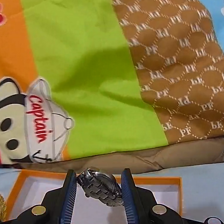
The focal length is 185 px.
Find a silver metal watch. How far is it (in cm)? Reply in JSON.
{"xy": [102, 189], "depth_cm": 11.8}
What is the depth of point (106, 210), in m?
0.193
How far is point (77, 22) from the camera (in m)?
0.240
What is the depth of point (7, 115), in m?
0.294
